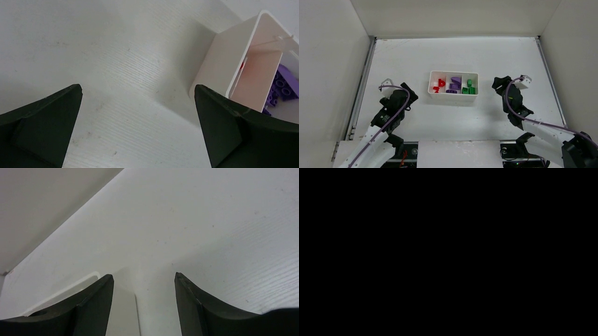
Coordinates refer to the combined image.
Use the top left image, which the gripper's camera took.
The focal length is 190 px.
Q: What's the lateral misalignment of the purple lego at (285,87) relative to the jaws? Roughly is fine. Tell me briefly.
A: 24 centimeters right or so.
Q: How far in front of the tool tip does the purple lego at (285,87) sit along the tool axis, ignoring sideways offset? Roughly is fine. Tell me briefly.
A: 9 centimeters along the approach axis.
